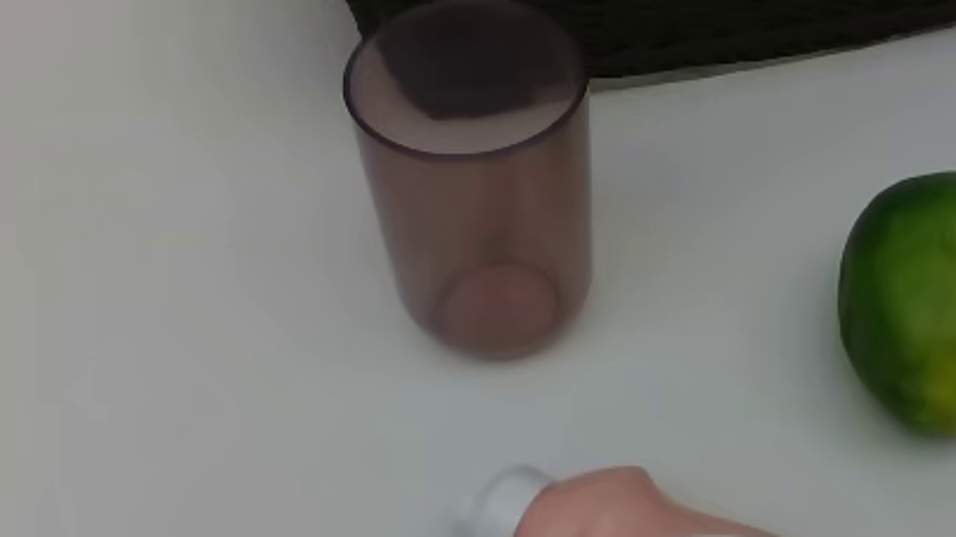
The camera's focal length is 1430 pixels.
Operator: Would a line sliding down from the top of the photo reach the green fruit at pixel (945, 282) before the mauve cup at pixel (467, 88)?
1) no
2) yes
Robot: 1
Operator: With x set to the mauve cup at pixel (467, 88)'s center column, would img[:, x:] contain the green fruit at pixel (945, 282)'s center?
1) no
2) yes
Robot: 2
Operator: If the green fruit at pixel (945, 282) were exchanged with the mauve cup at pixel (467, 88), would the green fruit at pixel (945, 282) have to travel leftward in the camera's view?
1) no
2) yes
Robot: 2
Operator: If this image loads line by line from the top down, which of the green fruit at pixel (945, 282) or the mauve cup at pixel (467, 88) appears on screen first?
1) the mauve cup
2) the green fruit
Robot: 1
